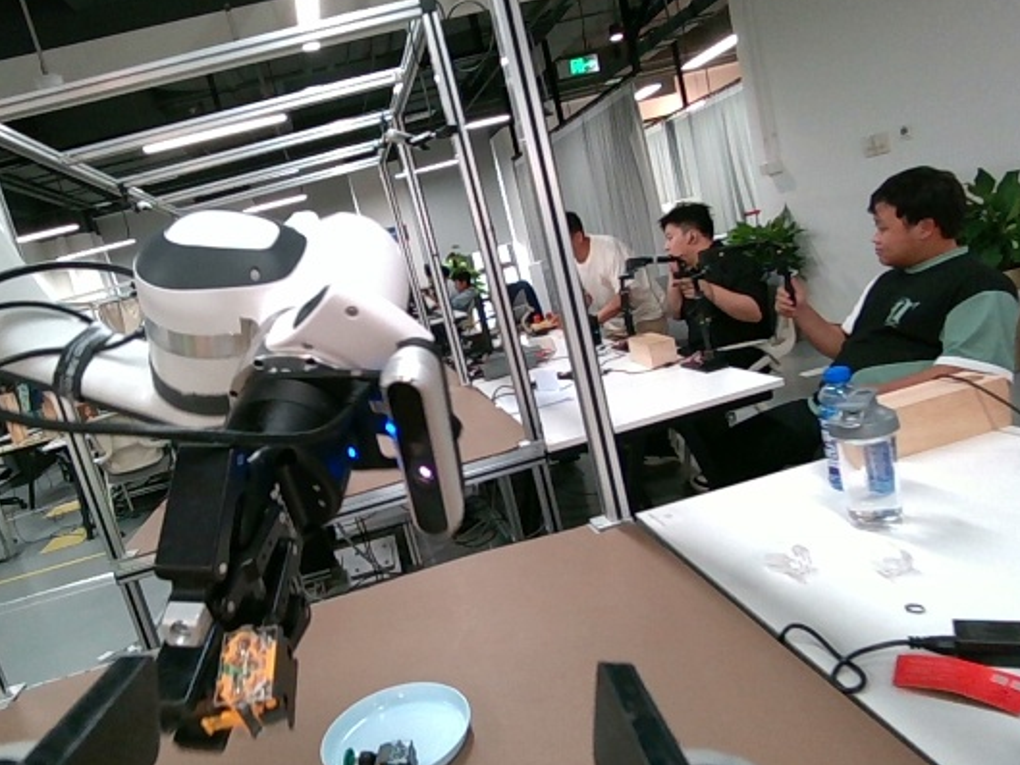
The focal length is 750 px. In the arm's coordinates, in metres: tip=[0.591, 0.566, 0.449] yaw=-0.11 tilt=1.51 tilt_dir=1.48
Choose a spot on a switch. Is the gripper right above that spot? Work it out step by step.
Switch: pixel (251, 677)
Where the gripper would land: below the image
Offset right in the image: about -0.123 m
Offset up in the image: about 0.236 m
Image right, in the arm's axes = (cos(yaw), sin(yaw)) = (cos(-0.11), sin(-0.11)) = (0.994, -0.110)
Image up, in the arm's axes = (-sin(yaw), cos(yaw)) = (0.110, 0.994)
Move = offset right * image right + offset up * image up = -0.123 * (0.994, -0.110) + 0.236 * (0.110, 0.994) = (-0.096, 0.248) m
Target = tip + move = (0.591, 0.566) + (-0.096, 0.248) = (0.495, 0.814) m
Length of the move = sqrt((-0.096)^2 + 0.248^2) = 0.266 m
Lined up (within 0.02 m)? 0.266 >= 0.02, so no
